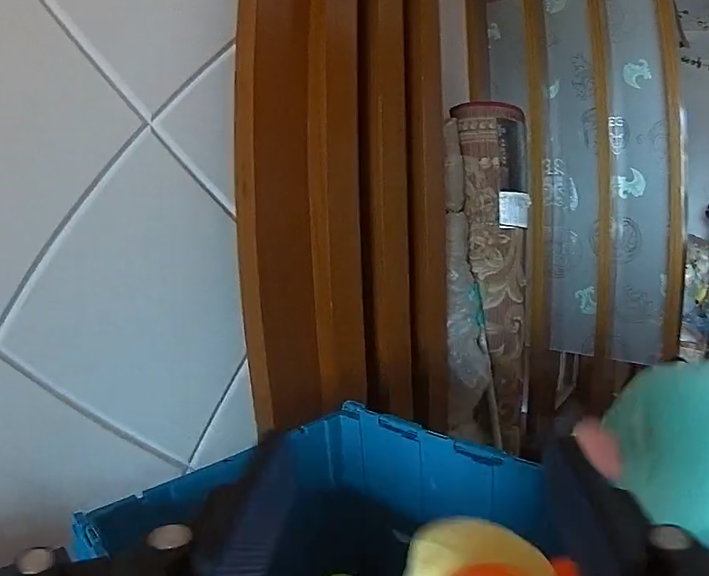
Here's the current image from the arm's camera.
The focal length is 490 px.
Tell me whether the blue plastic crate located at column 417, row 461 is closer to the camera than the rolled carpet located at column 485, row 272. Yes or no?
Yes

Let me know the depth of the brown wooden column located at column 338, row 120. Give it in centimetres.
The brown wooden column located at column 338, row 120 sits about 81.3 cm away.

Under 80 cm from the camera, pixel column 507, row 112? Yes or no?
No

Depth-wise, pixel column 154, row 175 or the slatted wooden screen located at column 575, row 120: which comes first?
I'd say pixel column 154, row 175.

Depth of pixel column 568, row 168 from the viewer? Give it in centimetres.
Somewhere near 133.3 cm.

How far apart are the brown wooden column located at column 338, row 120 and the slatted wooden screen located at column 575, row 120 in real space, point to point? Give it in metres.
Somewhere around 0.862 m.

